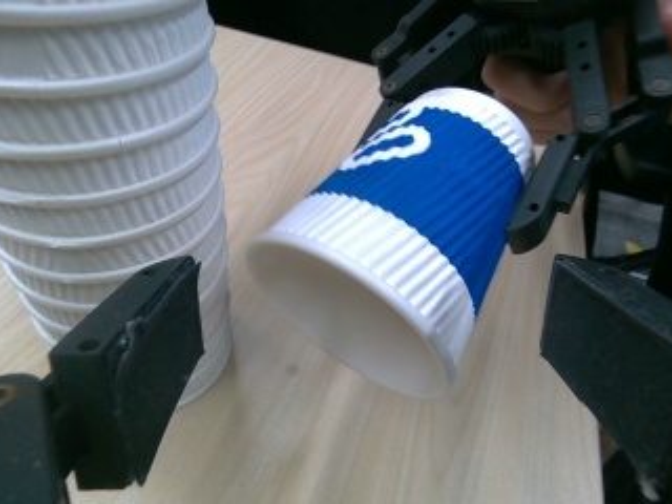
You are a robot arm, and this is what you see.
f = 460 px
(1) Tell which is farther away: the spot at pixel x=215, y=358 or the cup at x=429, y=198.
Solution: The spot at pixel x=215, y=358.
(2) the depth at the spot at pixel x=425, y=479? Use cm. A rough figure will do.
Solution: Estimated at 20 cm.
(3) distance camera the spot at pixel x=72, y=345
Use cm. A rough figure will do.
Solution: The spot at pixel x=72, y=345 sits about 7 cm away.
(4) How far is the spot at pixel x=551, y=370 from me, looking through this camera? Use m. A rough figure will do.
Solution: 0.25 m, roughly.
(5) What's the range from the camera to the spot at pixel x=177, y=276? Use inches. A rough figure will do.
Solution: Somewhere near 3 in.
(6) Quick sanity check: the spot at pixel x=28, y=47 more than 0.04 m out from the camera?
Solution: yep
